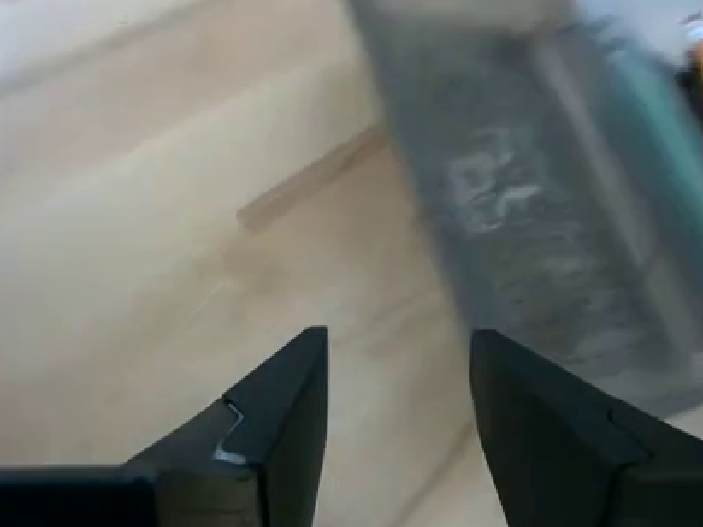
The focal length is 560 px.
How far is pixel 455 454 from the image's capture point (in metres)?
0.200

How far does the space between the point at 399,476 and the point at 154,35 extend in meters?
0.211

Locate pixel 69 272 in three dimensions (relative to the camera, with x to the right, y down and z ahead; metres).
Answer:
(-0.098, 0.003, 0.191)

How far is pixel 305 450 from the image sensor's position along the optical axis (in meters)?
0.079

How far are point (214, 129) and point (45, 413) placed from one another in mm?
125

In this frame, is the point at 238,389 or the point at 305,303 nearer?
the point at 238,389

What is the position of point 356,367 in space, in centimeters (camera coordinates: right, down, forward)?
(0.2, 3.8, 20.4)

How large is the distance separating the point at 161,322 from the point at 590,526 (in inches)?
6.27

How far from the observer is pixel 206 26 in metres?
0.254

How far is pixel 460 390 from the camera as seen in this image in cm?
21.1

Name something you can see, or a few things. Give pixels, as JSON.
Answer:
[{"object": "lid", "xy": [534, 182]}]

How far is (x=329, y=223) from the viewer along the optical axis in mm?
227

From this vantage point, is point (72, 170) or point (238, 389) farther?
point (72, 170)

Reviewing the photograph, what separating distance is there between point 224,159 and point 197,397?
3.82 inches

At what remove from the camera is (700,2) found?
384mm

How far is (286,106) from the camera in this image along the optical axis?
9.70 inches

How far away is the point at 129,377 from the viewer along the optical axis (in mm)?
182
